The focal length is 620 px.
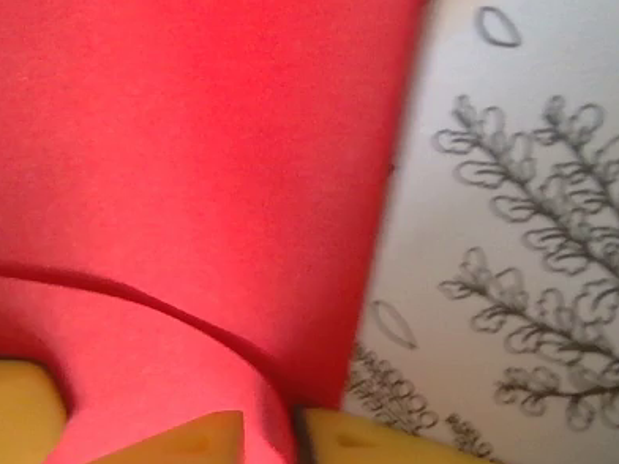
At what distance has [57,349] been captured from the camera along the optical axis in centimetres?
10.3

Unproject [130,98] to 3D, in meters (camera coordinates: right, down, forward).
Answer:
(-0.024, -0.018, 0.081)

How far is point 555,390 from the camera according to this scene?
6.7 cm

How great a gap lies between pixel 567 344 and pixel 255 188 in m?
0.04

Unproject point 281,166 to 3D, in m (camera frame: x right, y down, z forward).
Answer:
(-0.003, -0.008, 0.076)

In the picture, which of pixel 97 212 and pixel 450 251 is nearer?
pixel 450 251

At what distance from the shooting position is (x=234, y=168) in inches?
3.09

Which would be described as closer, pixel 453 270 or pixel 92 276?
pixel 453 270

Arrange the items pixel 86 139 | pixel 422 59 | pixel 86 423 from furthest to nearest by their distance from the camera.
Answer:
1. pixel 86 423
2. pixel 86 139
3. pixel 422 59

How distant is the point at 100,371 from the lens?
103 mm

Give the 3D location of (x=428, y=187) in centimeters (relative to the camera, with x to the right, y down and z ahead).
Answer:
(1.3, -0.5, 6.8)

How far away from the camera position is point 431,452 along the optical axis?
7.7 centimetres

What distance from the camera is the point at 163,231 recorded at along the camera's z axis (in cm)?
8.7

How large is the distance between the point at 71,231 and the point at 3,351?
1.14 inches

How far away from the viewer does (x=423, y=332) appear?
7.5 cm

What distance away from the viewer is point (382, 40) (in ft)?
0.21

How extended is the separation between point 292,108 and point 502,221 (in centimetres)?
2.6

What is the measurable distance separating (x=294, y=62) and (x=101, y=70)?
29 mm

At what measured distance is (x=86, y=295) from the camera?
0.10m

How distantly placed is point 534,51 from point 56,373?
9.1 centimetres

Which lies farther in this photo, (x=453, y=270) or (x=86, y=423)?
(x=86, y=423)

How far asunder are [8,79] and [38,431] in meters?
0.06

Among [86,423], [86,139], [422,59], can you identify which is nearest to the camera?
[422,59]
